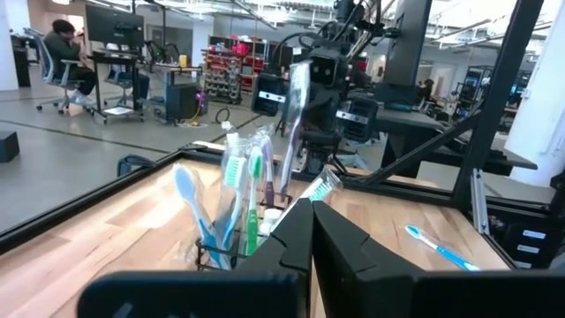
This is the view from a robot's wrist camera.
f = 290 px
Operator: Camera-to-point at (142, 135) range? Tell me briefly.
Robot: 3.53 m, roughly.
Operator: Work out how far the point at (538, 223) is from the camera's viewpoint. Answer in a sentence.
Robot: It's roughly 0.66 m from the lens.
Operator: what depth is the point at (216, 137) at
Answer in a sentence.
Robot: It's roughly 3.86 m from the lens.
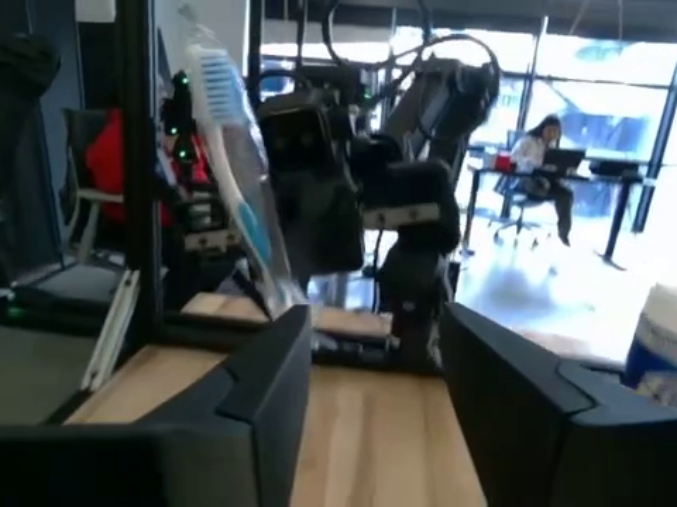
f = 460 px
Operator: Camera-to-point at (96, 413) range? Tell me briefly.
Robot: 0.48 m, roughly.
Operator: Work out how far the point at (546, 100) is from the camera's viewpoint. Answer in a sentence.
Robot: It's roughly 3.98 m from the lens.
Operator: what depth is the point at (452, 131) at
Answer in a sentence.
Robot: It's roughly 0.54 m from the lens.
